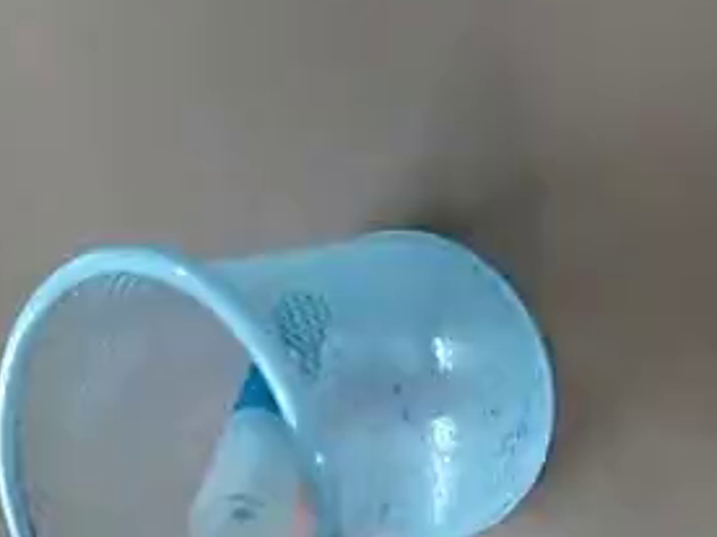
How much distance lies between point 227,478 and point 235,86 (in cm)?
14.8

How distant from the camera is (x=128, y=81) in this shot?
31.8 cm

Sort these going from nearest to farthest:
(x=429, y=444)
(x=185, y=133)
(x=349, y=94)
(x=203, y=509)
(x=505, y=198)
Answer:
(x=203, y=509) < (x=429, y=444) < (x=505, y=198) < (x=349, y=94) < (x=185, y=133)

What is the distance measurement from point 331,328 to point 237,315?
28 mm

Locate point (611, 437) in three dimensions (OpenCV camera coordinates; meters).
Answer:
(0.059, 0.039, 0.239)

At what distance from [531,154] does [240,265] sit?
3.12 inches

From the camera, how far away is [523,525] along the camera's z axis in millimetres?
254

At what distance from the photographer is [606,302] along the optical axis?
0.237 meters

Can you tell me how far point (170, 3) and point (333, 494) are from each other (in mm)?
184

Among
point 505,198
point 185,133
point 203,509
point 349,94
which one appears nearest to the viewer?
point 203,509

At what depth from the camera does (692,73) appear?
0.221 metres

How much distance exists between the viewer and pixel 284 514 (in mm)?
175

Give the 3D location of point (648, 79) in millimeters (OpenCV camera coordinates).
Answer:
(64, -42, 226)

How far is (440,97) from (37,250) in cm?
16.9

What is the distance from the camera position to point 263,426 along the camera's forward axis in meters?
0.179

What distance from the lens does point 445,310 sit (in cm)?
23.8

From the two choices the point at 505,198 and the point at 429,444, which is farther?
the point at 505,198

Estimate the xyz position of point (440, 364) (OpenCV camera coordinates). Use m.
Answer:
(0.018, 0.022, 0.230)

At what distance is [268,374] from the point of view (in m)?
0.175

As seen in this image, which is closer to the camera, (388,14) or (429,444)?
(429,444)

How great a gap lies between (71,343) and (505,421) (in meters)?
0.100

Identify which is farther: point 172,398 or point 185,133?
point 185,133

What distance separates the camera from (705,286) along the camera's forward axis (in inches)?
8.80
